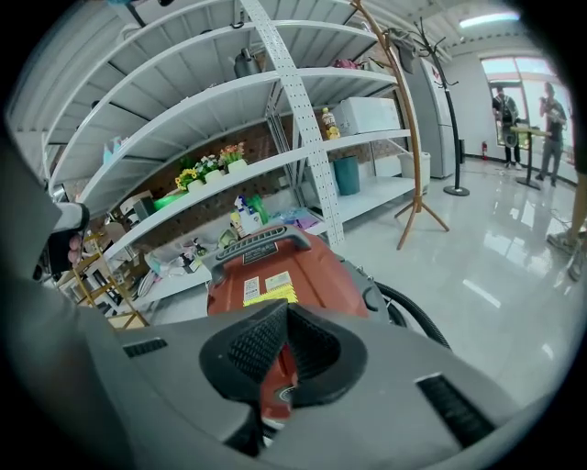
How far is the yellow label at <271, 294> from me, looking through this camera?
Options: 52.0 centimeters | 8.3 centimeters | 15.3 centimeters | 28.2 centimeters
-> 15.3 centimeters
Say which is more distant from the camera: the black ribbed handle at <261, 240> or the point at <335, 203>.
Options: the point at <335, 203> | the black ribbed handle at <261, 240>
-> the point at <335, 203>
Looking at this photo, what's the depth of the point at <313, 129>?
Options: 35.0 centimeters | 58.6 centimeters
-> 58.6 centimeters
Tell me the distance from the camera to the point at <289, 297>.
Options: 8.7 centimeters | 5.2 centimeters | 14.5 centimeters
-> 14.5 centimeters
What is the depth value of the point at <260, 213>?
Options: 35.6 centimeters | 172.6 centimeters | 60.2 centimeters | 102.0 centimeters
-> 102.0 centimeters
Straight-line distance, the point at <393, 229> to the black ribbed handle at <261, 240>?
Options: 208.3 centimeters | 96.5 centimeters | 44.7 centimeters | 449.4 centimeters
-> 96.5 centimeters
